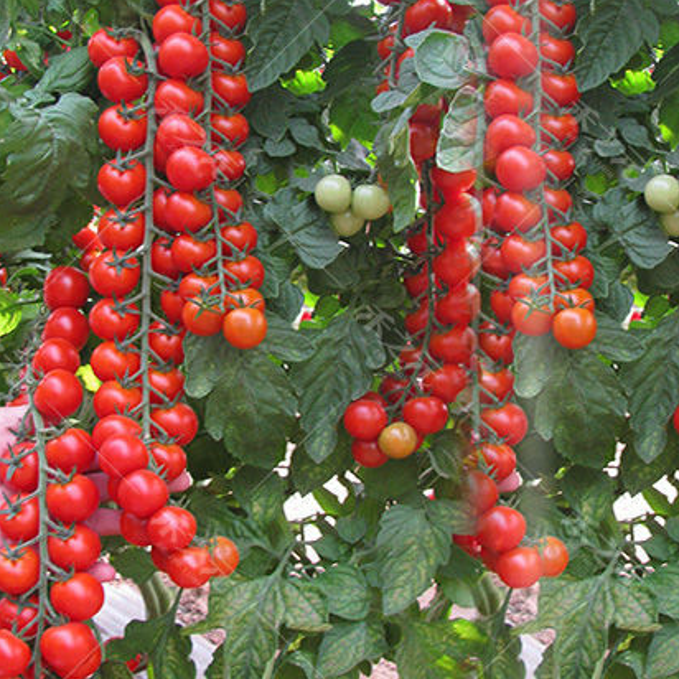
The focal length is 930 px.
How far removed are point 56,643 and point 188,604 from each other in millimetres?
1569

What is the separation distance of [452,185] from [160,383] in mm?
305

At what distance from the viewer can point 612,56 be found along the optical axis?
33.8 inches

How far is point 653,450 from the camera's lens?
0.86m

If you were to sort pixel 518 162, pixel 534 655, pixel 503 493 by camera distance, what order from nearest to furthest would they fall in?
pixel 518 162 → pixel 503 493 → pixel 534 655

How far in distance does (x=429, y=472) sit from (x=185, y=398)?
0.82 feet

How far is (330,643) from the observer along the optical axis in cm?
88

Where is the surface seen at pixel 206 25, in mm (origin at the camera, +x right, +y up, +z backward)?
(-119, 281, -827)

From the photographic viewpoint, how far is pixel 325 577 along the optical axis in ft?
2.99

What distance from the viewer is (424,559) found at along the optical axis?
0.85 metres

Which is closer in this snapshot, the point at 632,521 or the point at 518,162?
the point at 518,162

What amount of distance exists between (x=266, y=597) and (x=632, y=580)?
1.14 feet

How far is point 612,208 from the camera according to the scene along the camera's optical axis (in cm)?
86

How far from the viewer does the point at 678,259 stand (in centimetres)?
89

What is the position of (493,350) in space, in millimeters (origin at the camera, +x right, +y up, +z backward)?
(137, -10, -829)

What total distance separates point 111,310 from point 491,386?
0.34 m

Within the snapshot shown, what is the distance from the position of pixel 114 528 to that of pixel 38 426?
0.16 meters

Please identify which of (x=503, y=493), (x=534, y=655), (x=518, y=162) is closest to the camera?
(x=518, y=162)

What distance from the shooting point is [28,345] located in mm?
932

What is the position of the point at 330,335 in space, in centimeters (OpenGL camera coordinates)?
(-1, 0, -88)

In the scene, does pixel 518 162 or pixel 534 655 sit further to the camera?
pixel 534 655

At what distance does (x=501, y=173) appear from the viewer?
762mm

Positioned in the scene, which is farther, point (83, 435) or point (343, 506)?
point (343, 506)
